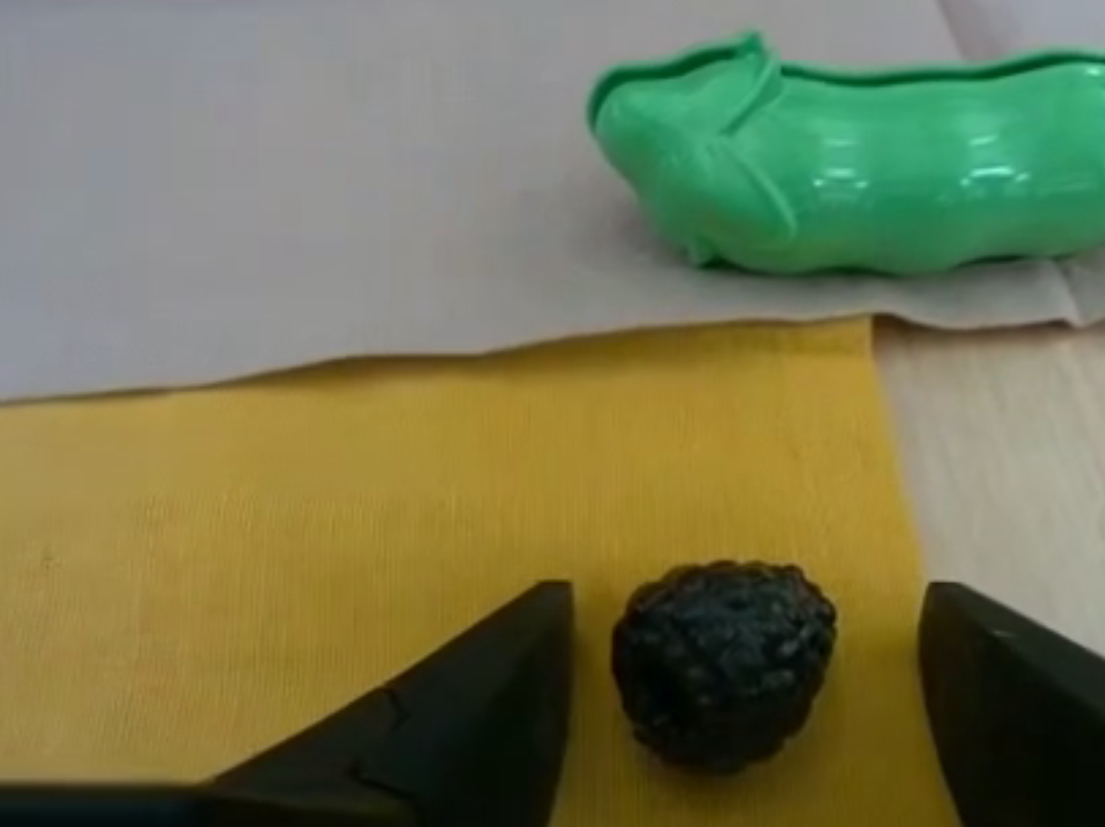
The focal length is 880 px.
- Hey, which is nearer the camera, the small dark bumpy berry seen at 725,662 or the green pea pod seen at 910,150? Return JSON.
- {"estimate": "small dark bumpy berry"}
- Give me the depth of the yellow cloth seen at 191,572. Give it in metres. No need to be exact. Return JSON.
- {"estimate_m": 0.11}
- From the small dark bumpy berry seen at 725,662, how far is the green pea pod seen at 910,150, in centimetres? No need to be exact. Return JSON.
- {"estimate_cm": 8}
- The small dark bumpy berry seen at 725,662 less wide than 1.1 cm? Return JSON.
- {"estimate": false}
